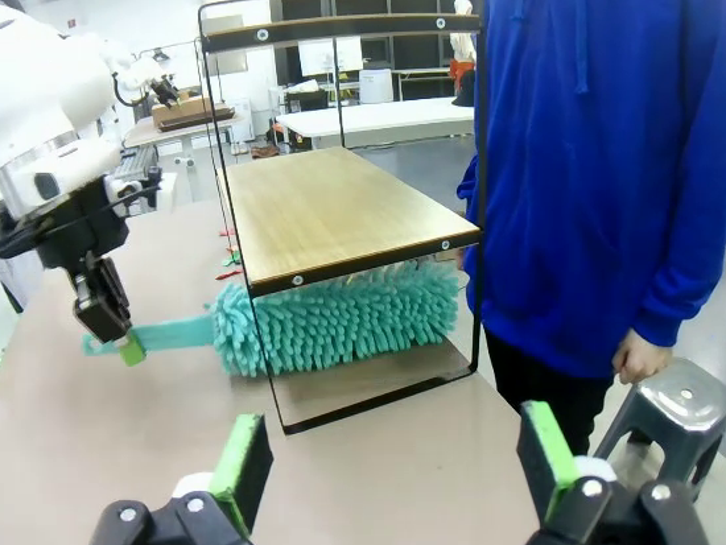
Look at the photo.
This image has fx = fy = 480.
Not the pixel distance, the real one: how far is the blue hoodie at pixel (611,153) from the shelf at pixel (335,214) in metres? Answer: 0.286 meters.
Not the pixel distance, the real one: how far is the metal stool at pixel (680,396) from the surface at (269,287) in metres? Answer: 1.046 meters.
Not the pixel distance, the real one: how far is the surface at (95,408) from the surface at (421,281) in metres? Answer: 0.400 meters.
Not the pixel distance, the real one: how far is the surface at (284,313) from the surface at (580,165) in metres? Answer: 0.345 meters.
